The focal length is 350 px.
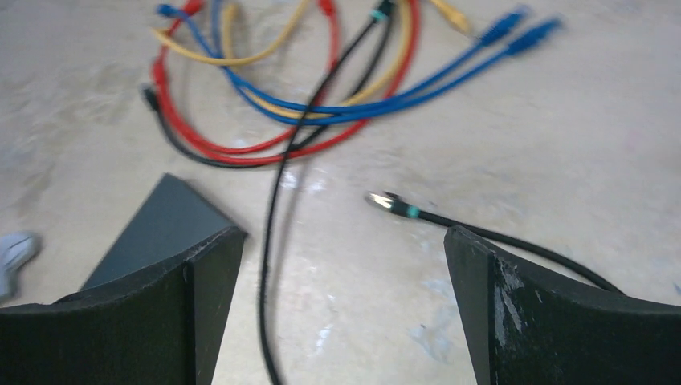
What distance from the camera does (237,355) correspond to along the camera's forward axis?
28.3cm

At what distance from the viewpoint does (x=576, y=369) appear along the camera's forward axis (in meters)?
0.067

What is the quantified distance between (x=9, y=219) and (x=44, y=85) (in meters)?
0.180

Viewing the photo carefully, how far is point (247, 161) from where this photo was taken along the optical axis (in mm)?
319

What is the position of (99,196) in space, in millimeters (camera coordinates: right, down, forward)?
(-268, -1, 373)

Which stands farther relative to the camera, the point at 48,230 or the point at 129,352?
the point at 48,230

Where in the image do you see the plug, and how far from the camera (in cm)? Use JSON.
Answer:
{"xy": [389, 201], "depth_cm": 27.1}

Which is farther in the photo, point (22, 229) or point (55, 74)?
point (55, 74)

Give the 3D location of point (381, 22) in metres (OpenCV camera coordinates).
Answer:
(0.033, -0.167, 0.332)

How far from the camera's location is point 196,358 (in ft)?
0.338

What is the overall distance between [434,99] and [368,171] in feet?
0.274

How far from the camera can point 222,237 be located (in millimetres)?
127

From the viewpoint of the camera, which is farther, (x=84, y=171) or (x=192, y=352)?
(x=84, y=171)

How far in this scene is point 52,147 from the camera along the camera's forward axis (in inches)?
16.33

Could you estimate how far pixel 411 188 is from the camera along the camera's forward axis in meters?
0.281

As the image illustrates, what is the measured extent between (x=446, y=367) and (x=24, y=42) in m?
0.677

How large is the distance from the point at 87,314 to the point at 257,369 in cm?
24.7

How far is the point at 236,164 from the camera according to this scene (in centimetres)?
32.7
